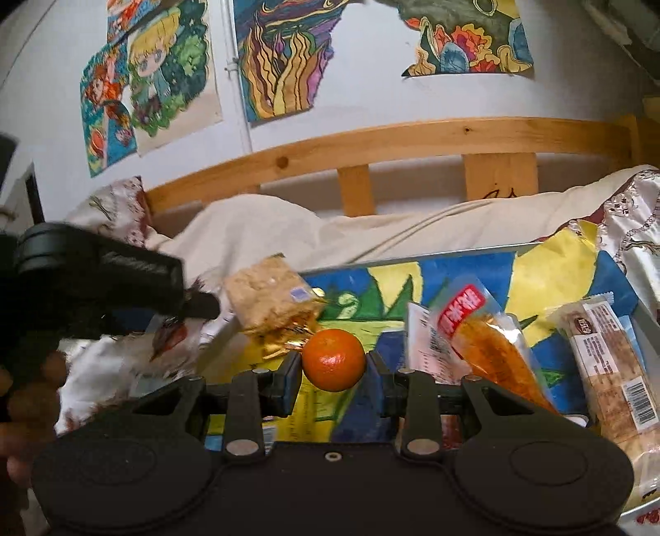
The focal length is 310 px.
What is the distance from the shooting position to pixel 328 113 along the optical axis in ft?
1.537

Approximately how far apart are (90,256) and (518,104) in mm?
571

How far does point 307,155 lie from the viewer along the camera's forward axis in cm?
44.2

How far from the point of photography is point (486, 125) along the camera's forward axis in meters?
0.356

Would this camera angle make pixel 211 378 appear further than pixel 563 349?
Yes

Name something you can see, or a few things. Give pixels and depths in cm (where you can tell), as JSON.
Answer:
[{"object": "wrapped cracker bar", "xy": [610, 359]}, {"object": "wooden bed rail", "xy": [412, 140], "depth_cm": 39.5}, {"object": "tray", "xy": [544, 280], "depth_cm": 23.1}, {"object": "orange snack bag", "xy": [490, 342], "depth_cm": 13.4}]

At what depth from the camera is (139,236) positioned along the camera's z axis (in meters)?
0.476

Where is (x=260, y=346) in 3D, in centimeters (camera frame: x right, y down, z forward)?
(-6.8, 5.8, 28.1)

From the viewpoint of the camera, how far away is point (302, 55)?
0.429 meters

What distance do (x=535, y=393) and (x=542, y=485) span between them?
0.325 feet

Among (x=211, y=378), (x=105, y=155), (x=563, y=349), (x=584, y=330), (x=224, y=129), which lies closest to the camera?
(x=584, y=330)

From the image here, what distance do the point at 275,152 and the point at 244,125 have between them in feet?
0.422

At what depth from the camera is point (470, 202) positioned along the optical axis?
374mm

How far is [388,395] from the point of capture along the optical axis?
0.096m

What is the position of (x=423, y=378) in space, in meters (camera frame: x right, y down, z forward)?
(0.028, 0.030, 0.092)

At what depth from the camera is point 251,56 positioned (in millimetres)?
443

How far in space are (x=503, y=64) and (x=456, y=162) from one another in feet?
0.702

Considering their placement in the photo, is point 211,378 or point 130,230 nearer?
point 211,378
